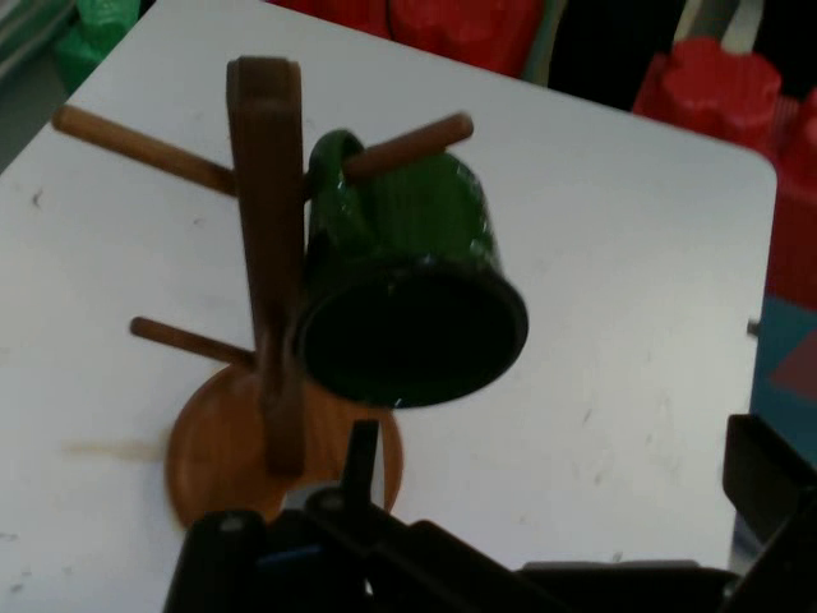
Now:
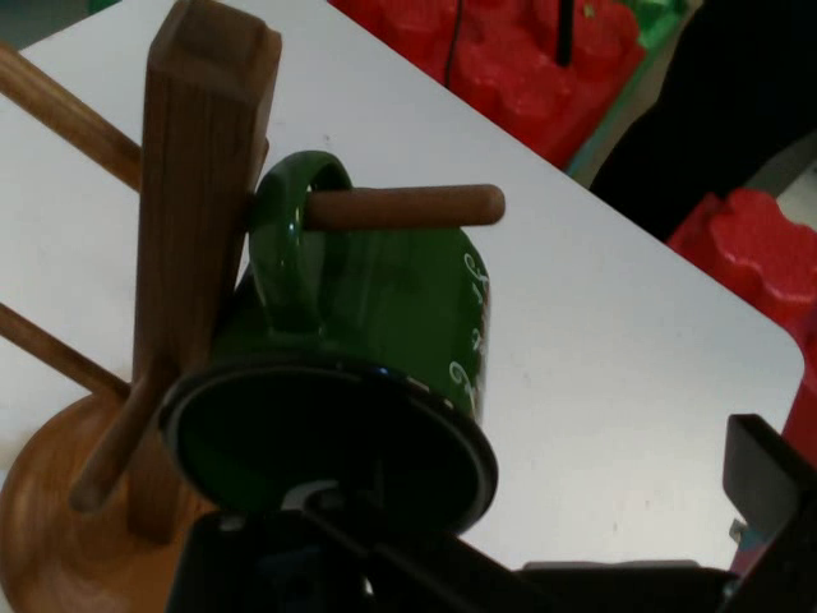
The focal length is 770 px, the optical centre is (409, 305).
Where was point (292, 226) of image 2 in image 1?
[340, 185]
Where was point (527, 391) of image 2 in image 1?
[546, 274]
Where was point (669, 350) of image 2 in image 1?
[656, 202]
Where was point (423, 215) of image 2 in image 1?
[424, 148]
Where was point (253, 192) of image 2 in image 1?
[306, 173]
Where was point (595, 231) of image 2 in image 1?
[562, 122]
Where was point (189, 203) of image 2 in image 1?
[271, 193]
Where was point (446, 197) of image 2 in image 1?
[435, 132]
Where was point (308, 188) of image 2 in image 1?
[340, 157]
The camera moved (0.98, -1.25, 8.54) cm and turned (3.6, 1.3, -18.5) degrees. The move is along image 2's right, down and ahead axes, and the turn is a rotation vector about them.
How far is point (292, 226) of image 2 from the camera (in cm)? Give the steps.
Same point in image 1: (340, 185)
Lens distortion: small
With the camera's turn undone = (340, 185) rotated by (-3.6, -1.3, 18.5) degrees = (357, 215)
Disparity in x = 357 - 292 = 65 px
Pixels from centre = 357 - 409 = -52 px
Depth = (focal length * move right - pixels from centre * move ahead) / disparity = (770 * 0.98 - (-52) * 8.54) / 65 = (754.6 - (-444.08)) / 65 = 1198.68 / 65 = 18.4 cm
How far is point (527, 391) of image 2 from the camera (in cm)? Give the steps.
Same point in image 1: (546, 274)
Lens distortion: small
With the camera's turn undone = (546, 274) rotated by (-3.6, -1.3, 18.5) degrees = (524, 364)
Disparity in y = 364 - 391 = -27 px
Pixels from centre = 364 - 305 = 59 px
Depth = (focal length * move down - pixels from centre * move ahead) / disparity = (770 * (-1.25) - 59 * 8.54) / (-27) = (-962.5 - 503.86) / (-27) = -1466.36 / (-27) = 54.3 cm
